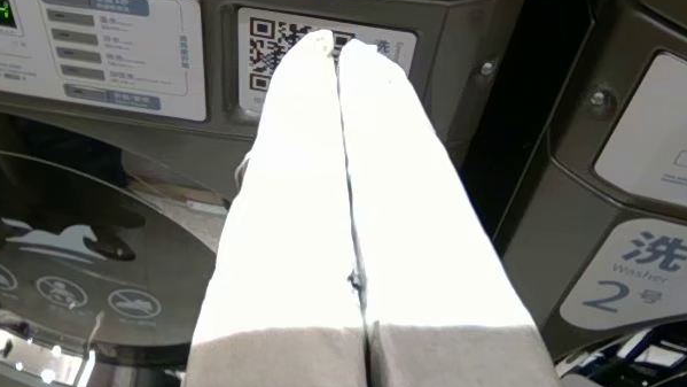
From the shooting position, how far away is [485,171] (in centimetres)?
59.0

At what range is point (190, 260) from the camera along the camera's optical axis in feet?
2.15

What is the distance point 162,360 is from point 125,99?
0.47 meters

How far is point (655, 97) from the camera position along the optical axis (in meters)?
0.42

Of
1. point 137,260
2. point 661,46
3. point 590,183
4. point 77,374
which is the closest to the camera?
point 661,46

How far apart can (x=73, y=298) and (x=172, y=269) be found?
0.470 ft

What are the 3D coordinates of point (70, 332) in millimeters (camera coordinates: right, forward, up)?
(-299, 818, -151)

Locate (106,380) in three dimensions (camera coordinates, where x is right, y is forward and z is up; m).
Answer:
(-0.278, 0.881, -0.216)

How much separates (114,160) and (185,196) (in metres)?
0.06

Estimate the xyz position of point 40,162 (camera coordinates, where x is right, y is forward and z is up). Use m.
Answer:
(-0.240, 0.579, 0.025)

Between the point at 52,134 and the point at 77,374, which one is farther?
the point at 77,374

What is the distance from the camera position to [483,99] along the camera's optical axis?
479 mm

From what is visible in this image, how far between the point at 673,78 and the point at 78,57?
33.2 cm

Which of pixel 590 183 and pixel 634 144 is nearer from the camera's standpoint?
pixel 634 144

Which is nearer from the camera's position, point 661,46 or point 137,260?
point 661,46

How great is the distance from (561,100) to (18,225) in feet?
1.55

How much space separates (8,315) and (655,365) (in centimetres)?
63.1

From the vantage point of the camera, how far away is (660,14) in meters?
0.39

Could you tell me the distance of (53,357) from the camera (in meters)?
0.86

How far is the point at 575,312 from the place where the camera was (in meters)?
0.60

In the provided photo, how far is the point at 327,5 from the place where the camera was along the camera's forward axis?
39.0cm

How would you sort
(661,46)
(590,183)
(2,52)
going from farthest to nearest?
1. (590,183)
2. (2,52)
3. (661,46)

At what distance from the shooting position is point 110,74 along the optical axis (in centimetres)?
44.4
